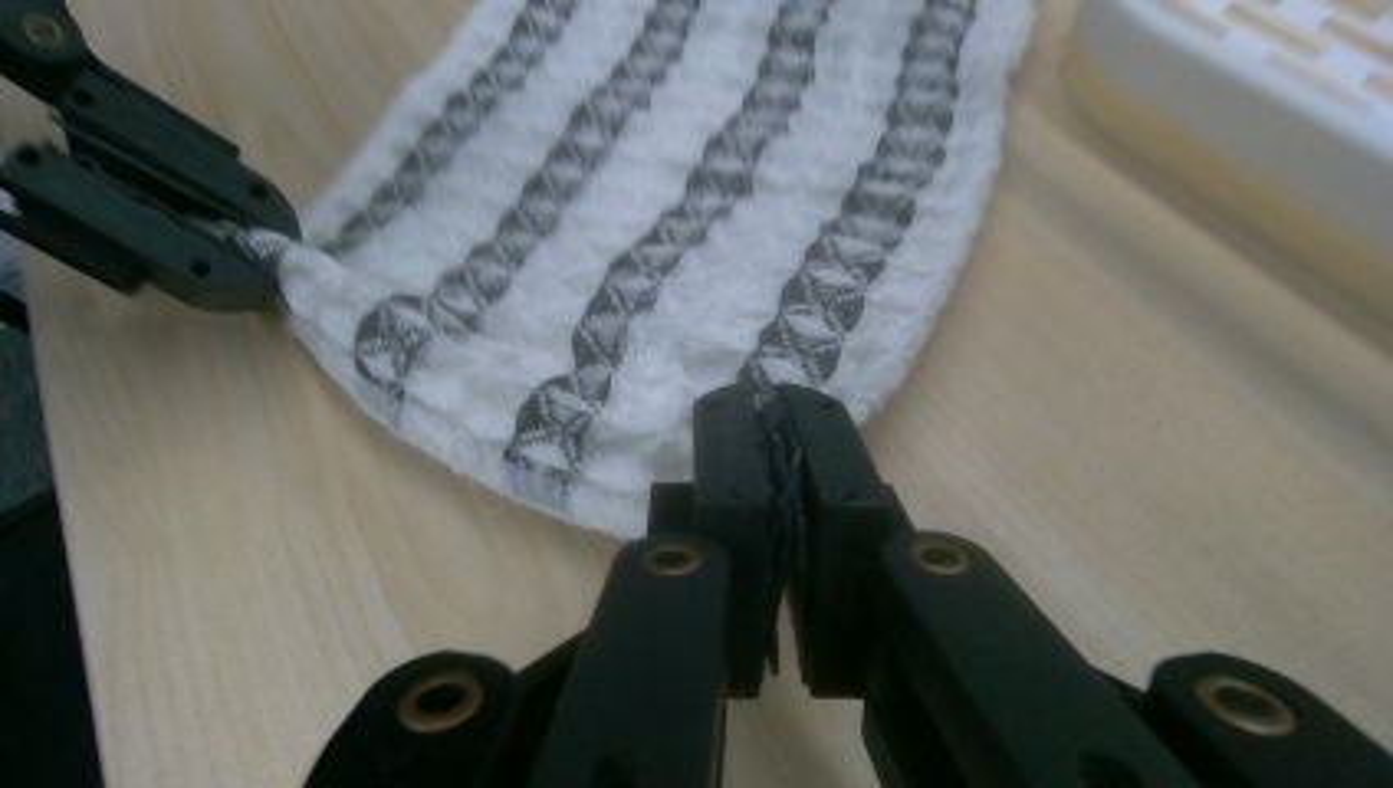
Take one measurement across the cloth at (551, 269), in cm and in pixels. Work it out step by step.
True span ≈ 13.2 cm
Opposite edges: (280, 269), (957, 269)
Apparent span = 957 − 280 = 677 px
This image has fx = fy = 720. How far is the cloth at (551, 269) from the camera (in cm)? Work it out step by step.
Distance = focal length × true span / apparent span = 720 × 13.2 / 677 = 14.0 cm
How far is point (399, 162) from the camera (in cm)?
16.6
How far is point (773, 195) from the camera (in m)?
0.149
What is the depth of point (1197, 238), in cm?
13.9
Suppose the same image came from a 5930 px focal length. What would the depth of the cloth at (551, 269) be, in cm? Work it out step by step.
Distance = focal length × true span / apparent span = 5930 × 13.2 / 677 = 115.6 cm
